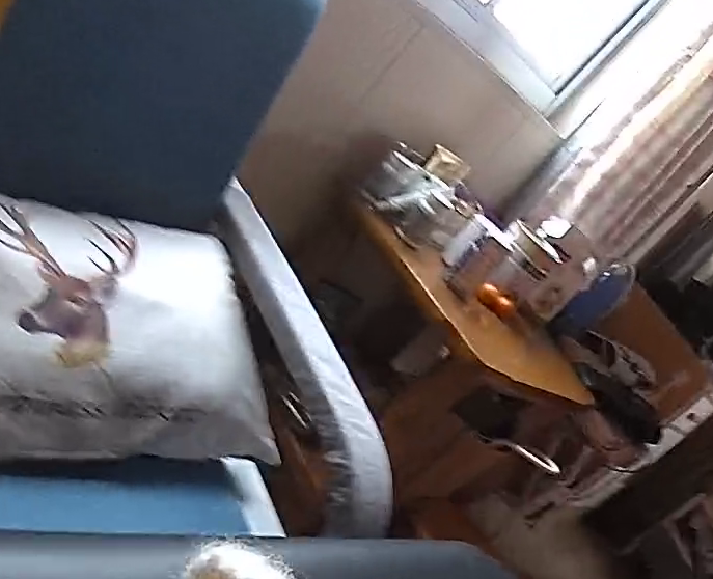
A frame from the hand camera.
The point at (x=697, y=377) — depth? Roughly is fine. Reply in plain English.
The point at (x=697, y=377) sits about 1.9 m away.
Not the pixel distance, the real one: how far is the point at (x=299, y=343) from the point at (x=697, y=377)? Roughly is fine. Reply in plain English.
Around 1.7 m.
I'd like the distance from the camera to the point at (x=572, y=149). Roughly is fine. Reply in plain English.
The camera is 1.5 m from the point at (x=572, y=149).
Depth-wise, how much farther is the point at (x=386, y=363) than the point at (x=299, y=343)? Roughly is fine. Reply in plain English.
0.7 m behind.
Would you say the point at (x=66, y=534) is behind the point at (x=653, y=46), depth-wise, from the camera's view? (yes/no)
No
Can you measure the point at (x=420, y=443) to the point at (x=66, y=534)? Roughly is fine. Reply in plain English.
Around 0.9 m.
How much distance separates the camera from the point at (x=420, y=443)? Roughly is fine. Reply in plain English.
It's roughly 1.2 m from the lens.
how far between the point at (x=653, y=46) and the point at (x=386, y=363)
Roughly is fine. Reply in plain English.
They're about 1.0 m apart.
